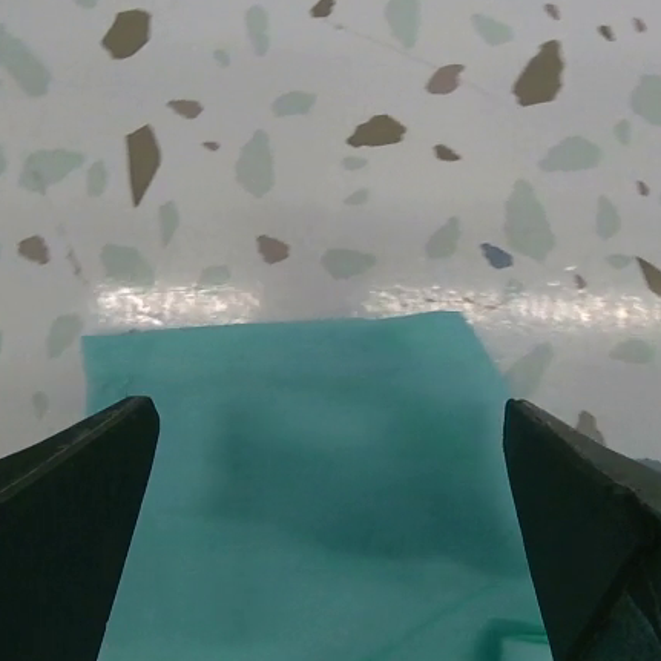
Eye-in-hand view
* **the cloth at (x=328, y=526) distance (gripper tips) (inches):** 2.2
